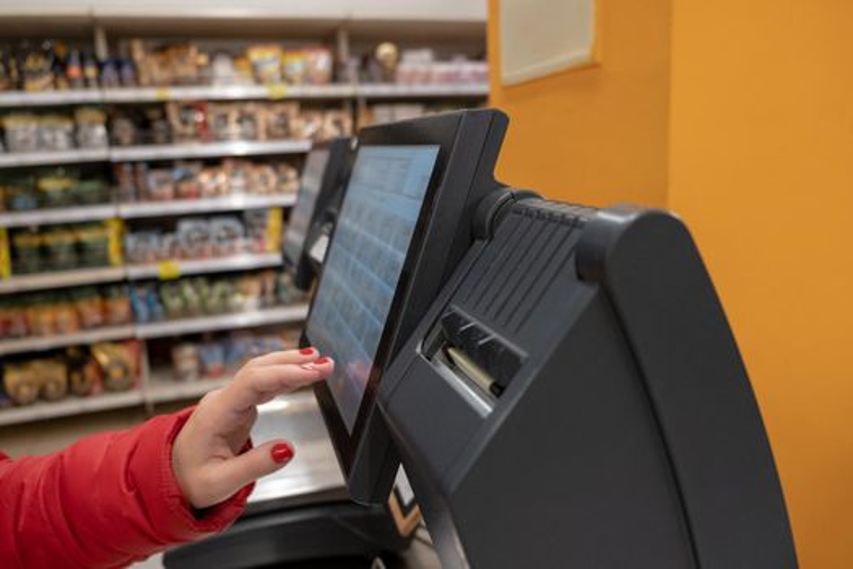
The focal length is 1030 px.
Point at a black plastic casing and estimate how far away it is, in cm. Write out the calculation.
Location: (420, 275)
Edges: (351, 496), (468, 112)
Span in pixels = √((468 − 351)² + (496 − 112)²) = 401 px
Actual span ≈ 29.0 cm
Distance from the camera = focal length × actual span / span in pixels = 1030 × 29.0 / 401 = 74.5 cm
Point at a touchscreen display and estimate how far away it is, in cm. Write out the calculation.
Location: (368, 265)
Edges: (348, 428), (397, 148)
Span in pixels = √((397 − 348)² + (428 − 148)²) = 284 px
Actual span ≈ 22.6 cm
Distance from the camera = focal length × actual span / span in pixels = 1030 × 22.6 / 284 = 82.0 cm
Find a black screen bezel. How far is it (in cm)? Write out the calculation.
Location: (403, 285)
Edges: (345, 470), (426, 129)
Span in pixels = √((426 − 345)² + (470 − 129)²) = 350 px
Actual span ≈ 26.8 cm
Distance from the camera = focal length × actual span / span in pixels = 1030 × 26.8 / 350 = 78.9 cm
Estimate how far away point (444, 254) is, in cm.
74.6
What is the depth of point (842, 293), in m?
0.95
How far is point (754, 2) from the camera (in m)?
0.91
